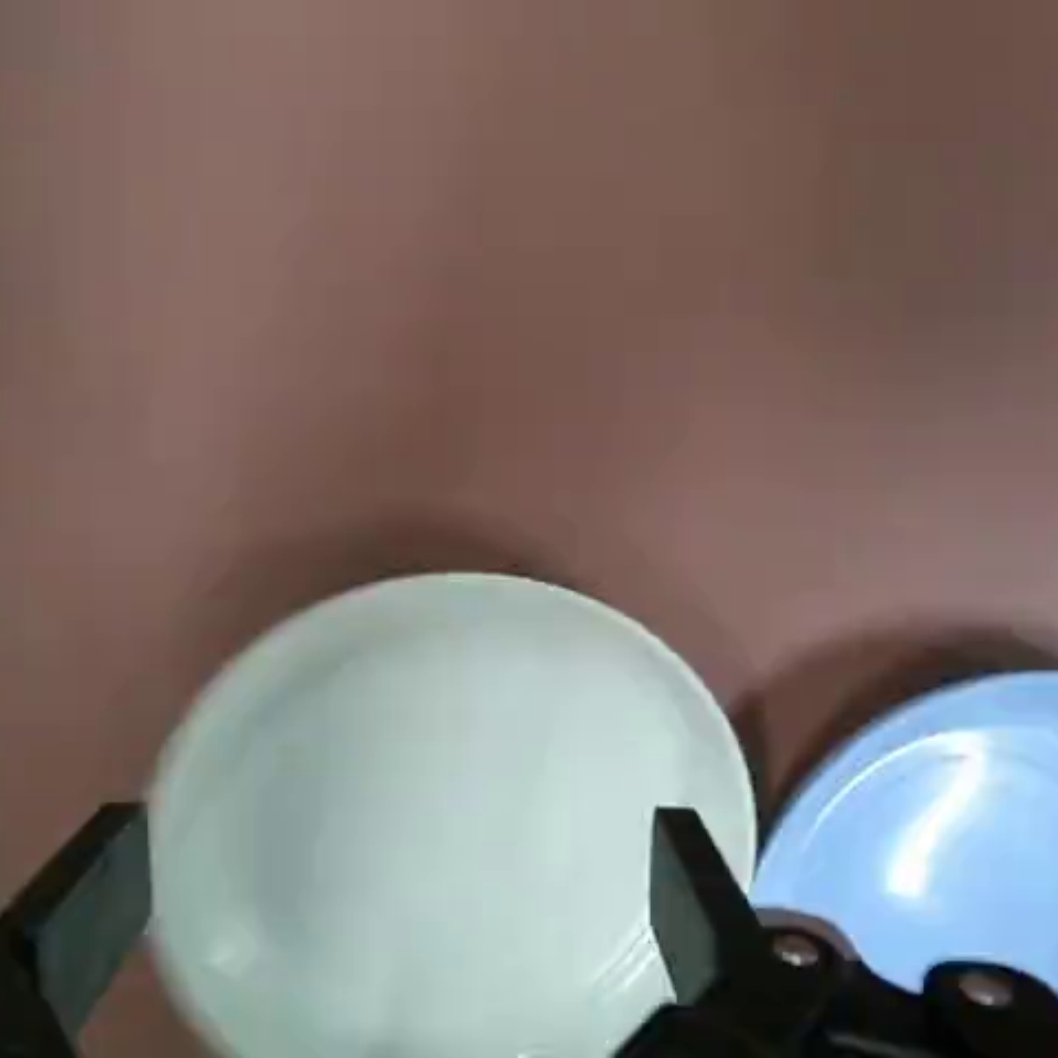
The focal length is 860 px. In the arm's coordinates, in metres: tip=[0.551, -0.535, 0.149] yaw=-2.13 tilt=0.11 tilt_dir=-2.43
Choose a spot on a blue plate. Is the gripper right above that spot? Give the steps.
Blue plate: at (979, 816)
Where the gripper would land: (392, 630)
Error right in the picture: about 0.220 m
Error up in the picture: about -0.080 m
Picture right, in the arm's axes = (cos(yaw), sin(yaw)) = (cos(-2.13), sin(-2.13)) = (-0.531, -0.848)
Picture up, in the arm's axes = (-sin(yaw), cos(yaw)) = (0.848, -0.531)
Move = error right * picture right + error up * picture up = 0.220 * (-0.531, -0.848) + (-0.080) * (0.848, -0.531) = (-0.185, -0.144) m
New position = tip + move = (0.551, -0.535) + (-0.185, -0.144) = (0.366, -0.679) m
Distance to move = sqrt((-0.185)^2 + (-0.144)^2) = 0.234 m
Lined up (within 0.02 m)? 0.234 >= 0.02, so no
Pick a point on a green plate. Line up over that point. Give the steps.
Green plate: at (448, 794)
Where the gripper would land: (392, 630)
Error right in the picture: about 0.019 m
Error up in the picture: about -0.062 m
Picture right, in the arm's axes = (cos(yaw), sin(yaw)) = (cos(-2.13), sin(-2.13)) = (-0.531, -0.848)
Picture up, in the arm's axes = (-sin(yaw), cos(yaw)) = (0.848, -0.531)
Move = error right * picture right + error up * picture up = 0.019 * (-0.531, -0.848) + (-0.062) * (0.848, -0.531) = (-0.063, 0.017) m
New position = tip + move = (0.551, -0.535) + (-0.063, 0.017) = (0.488, -0.518) m
Distance to move = sqrt((-0.063)^2 + 0.017^2) = 0.065 m
Lined up before moving (within 0.02 m)? 0.065 >= 0.02, so no
